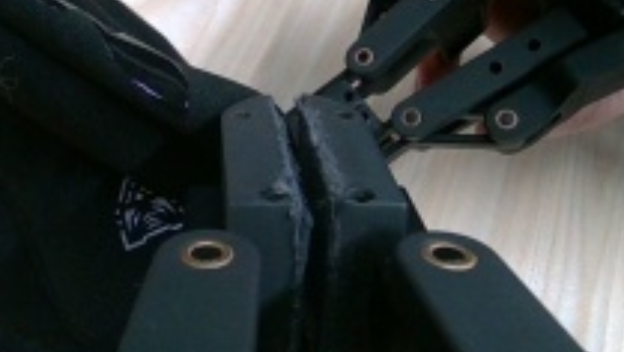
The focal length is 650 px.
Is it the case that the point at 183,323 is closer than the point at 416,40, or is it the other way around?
the point at 183,323

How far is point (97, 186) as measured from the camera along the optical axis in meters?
0.131

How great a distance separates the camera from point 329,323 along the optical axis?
8.6 centimetres

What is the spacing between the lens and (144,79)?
0.375 ft

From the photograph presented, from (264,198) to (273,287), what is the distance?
0.036 feet

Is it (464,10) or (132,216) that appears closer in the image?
(132,216)

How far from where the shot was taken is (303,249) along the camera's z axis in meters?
0.085

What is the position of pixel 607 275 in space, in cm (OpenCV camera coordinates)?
(10.2, 3.4, 24.6)

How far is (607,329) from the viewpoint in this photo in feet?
0.766

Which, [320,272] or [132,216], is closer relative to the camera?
[320,272]

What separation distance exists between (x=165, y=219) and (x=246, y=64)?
10.8cm

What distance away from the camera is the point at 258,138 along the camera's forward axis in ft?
0.318

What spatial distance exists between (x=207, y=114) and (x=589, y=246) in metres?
0.179

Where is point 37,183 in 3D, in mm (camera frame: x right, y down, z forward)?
(-59, 2, 133)

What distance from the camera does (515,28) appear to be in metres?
0.184

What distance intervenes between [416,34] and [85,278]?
0.347 feet

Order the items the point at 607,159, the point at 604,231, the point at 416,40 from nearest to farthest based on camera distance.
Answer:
1. the point at 416,40
2. the point at 604,231
3. the point at 607,159

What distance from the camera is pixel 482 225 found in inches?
9.17

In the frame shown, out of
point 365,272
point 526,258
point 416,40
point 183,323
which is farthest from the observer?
point 526,258

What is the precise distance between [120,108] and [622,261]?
0.669 ft

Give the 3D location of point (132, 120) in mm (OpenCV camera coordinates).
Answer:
(-34, -10, 120)

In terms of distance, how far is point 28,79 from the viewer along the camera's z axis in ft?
0.356

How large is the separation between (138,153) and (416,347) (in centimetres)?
7.2
